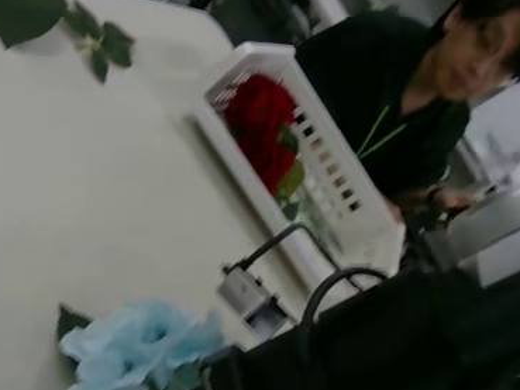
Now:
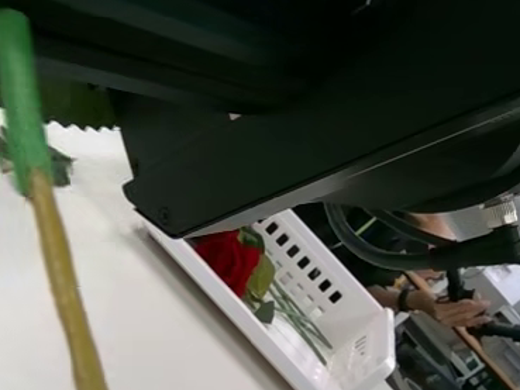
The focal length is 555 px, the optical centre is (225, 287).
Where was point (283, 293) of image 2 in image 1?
[309, 196]
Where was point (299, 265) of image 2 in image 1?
[327, 171]
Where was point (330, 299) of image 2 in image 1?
[350, 207]
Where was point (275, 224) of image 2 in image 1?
[311, 128]
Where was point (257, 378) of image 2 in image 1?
[274, 268]
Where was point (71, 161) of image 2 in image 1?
[133, 41]
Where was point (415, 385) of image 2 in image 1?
hidden
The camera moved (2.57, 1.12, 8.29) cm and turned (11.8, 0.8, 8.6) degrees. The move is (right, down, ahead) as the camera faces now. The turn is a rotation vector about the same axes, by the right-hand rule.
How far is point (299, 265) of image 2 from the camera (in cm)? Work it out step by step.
Match in image 1: (327, 171)
Lens distortion: small
With the camera's turn undone = (327, 171) rotated by (-11.8, -0.8, -8.6) degrees = (307, 274)
Disparity in y = 274 - 265 = 9 px, too small to triangulate
Depth ≈ 89.0 cm
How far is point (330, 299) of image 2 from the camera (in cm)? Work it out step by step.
Match in image 1: (350, 207)
Lens distortion: small
With the camera's turn undone = (350, 207) rotated by (-11.8, -0.8, -8.6) degrees = (336, 305)
Disparity in x = 336 - 330 = 6 px, too small to triangulate
Depth ≈ 88.8 cm
